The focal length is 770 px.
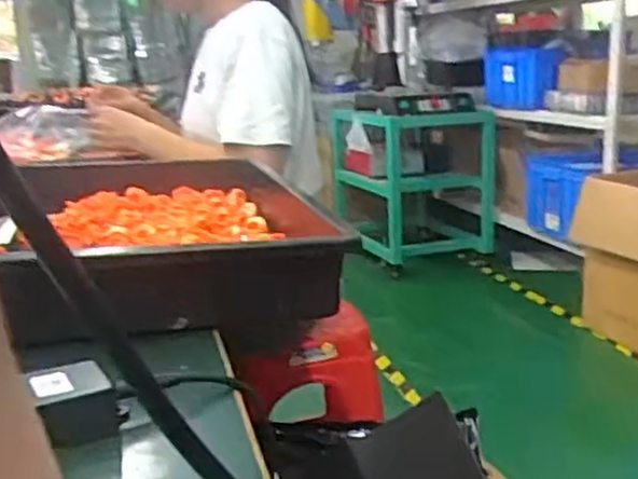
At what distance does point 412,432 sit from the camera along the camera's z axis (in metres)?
1.202

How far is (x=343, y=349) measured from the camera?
146.8cm

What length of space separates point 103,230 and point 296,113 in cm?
47.4

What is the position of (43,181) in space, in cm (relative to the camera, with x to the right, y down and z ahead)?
(-34.9, -7.3, 99.8)

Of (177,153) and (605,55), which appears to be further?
(605,55)

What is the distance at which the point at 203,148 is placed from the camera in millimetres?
1192

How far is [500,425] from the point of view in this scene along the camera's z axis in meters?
2.286

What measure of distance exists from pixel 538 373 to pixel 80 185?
1.747 metres

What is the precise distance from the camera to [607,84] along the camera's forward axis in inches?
103.25

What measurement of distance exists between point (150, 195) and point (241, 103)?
253 mm

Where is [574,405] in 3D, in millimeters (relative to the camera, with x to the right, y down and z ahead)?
(775, 501, 2306)

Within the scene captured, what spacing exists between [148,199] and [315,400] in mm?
843

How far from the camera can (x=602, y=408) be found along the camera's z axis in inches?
89.91

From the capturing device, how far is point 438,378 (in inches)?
92.98

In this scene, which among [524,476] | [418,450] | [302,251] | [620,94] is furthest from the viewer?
[620,94]

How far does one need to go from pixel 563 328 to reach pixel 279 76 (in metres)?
1.883

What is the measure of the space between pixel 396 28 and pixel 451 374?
4.252 ft

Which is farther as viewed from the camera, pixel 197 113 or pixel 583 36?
pixel 583 36

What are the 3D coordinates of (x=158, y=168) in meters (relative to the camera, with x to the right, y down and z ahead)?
(-0.213, -0.094, 1.041)

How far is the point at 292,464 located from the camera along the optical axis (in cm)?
118.2

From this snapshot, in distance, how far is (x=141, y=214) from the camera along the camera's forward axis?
0.948 m

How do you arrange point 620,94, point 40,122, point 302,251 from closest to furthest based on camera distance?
point 302,251
point 40,122
point 620,94

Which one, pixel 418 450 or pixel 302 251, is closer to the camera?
pixel 302 251
